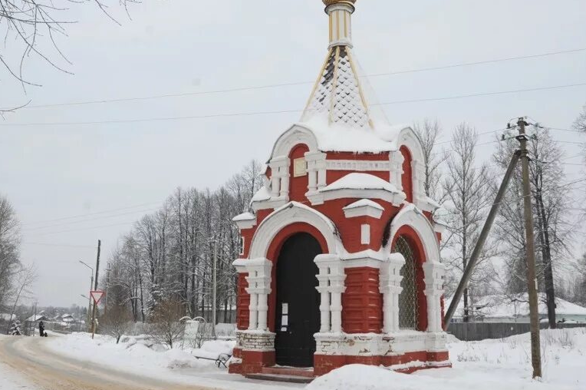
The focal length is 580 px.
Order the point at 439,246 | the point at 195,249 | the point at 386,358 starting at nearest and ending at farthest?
1. the point at 386,358
2. the point at 439,246
3. the point at 195,249

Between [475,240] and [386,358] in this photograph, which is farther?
[475,240]

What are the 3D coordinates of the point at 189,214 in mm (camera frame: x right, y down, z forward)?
(-9394, 1770, 52076)

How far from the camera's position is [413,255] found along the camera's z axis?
16.0 meters

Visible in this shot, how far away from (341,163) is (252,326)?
4.77m

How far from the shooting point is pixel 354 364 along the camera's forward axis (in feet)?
39.5

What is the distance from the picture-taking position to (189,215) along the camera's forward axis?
2046 inches

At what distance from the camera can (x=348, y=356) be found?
13.3m

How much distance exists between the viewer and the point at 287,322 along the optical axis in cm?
1500

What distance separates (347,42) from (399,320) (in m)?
7.92

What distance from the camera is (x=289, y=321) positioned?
15020 mm

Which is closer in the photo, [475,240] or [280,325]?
[280,325]

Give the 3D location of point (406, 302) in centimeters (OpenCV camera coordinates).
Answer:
(304, 285, 1584)

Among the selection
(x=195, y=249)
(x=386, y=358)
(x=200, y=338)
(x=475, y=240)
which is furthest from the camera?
(x=195, y=249)

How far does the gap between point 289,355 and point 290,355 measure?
0.09 feet

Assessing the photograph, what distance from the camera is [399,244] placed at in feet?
51.9

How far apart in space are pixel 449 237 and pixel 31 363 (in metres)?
22.1

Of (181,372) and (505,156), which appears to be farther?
(505,156)

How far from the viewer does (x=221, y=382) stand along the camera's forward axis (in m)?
13.1

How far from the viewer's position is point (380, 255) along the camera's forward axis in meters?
13.8

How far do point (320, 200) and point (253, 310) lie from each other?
3.32 metres

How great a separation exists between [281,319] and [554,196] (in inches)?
852

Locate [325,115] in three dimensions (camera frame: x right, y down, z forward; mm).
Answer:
(902, -2210, 15955)
